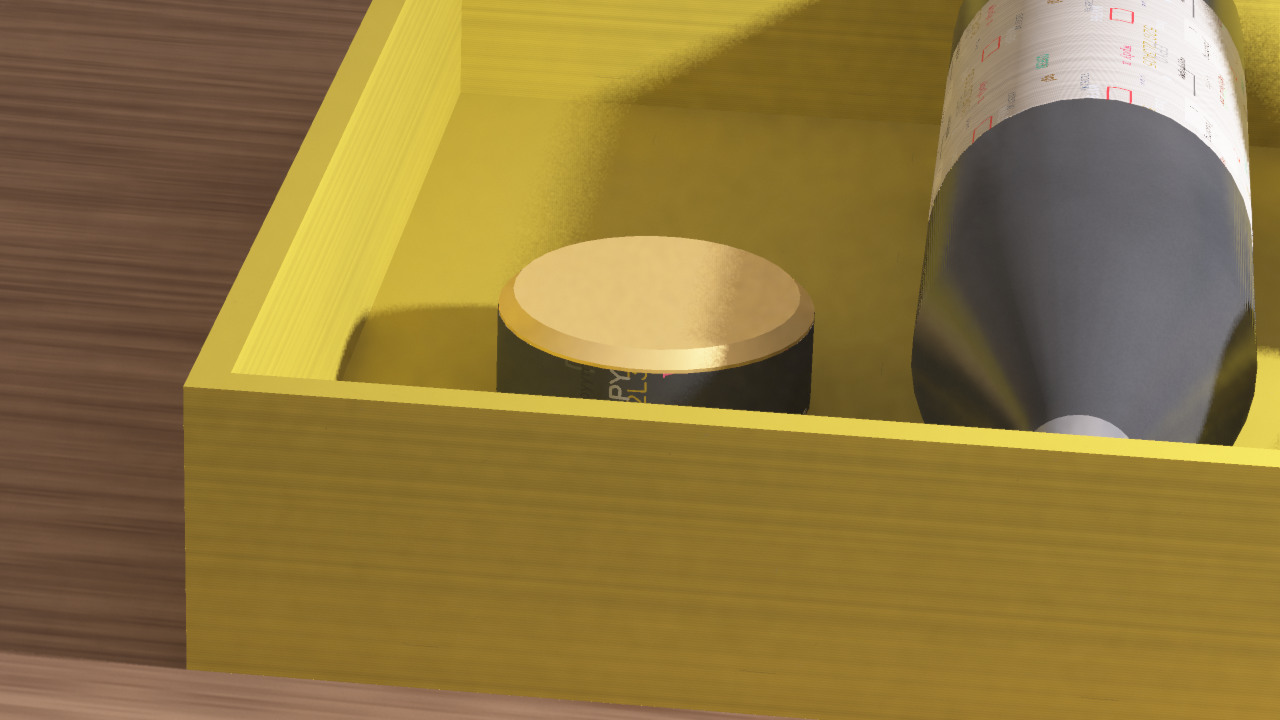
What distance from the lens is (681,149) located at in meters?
1.394

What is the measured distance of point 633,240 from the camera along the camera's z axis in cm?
123.5

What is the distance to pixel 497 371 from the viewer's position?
120.9 centimetres

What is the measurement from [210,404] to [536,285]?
0.173 metres

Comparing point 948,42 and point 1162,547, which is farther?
point 948,42

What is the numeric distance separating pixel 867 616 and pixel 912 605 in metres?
0.011

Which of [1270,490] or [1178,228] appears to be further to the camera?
[1178,228]

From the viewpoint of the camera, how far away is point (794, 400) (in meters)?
1.194

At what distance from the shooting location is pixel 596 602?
3.481 ft

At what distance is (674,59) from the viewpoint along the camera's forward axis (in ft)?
4.661

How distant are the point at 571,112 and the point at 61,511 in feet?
1.035

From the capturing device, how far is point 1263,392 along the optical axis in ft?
4.069

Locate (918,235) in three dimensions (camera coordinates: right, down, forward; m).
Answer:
(0.083, -0.037, 1.336)

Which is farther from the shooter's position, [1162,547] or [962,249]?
[962,249]

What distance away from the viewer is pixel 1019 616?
1.050 meters

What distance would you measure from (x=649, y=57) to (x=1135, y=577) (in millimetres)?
421

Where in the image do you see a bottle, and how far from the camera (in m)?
[1091, 224], 1.123 m

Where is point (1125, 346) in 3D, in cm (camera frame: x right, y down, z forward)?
(11.9, -0.3, 110.1)
